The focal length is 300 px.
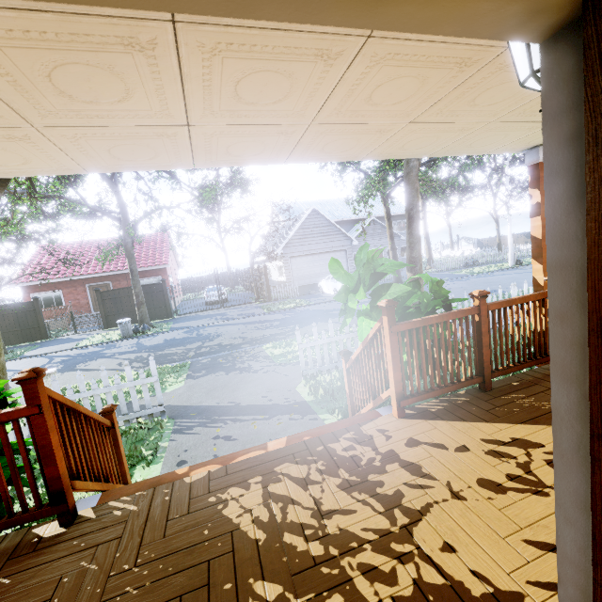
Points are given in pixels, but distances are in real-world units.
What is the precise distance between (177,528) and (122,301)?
19984 mm

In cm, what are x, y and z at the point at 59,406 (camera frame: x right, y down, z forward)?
(-192, 84, 240)

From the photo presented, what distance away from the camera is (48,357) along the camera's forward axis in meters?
13.5

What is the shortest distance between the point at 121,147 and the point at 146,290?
18880 millimetres

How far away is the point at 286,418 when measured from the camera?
16.0ft

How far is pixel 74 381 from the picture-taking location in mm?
9352

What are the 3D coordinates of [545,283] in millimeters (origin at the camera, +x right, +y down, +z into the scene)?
(3700, -264, 4562)

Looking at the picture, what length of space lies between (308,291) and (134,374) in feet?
51.2

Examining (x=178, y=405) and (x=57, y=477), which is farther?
(x=178, y=405)

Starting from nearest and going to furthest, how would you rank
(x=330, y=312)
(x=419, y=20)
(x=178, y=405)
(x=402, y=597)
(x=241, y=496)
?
1. (x=419, y=20)
2. (x=402, y=597)
3. (x=241, y=496)
4. (x=178, y=405)
5. (x=330, y=312)

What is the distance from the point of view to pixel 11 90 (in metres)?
1.67

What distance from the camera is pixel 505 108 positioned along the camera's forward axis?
2846mm

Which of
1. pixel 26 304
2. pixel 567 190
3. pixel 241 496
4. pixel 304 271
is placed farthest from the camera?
pixel 304 271

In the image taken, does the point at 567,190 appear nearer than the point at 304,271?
Yes

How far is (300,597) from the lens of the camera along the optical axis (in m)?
1.51

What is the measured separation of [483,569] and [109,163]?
3998 millimetres

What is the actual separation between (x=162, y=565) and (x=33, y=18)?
9.22 feet

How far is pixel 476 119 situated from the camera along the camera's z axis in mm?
3021

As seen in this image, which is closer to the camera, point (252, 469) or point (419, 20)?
point (419, 20)

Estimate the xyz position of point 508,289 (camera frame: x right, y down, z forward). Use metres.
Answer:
(9.90, -0.56, 14.37)

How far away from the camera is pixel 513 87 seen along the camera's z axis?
244 cm

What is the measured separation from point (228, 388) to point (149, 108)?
5.72 metres

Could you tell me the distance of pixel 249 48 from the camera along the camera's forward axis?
160cm
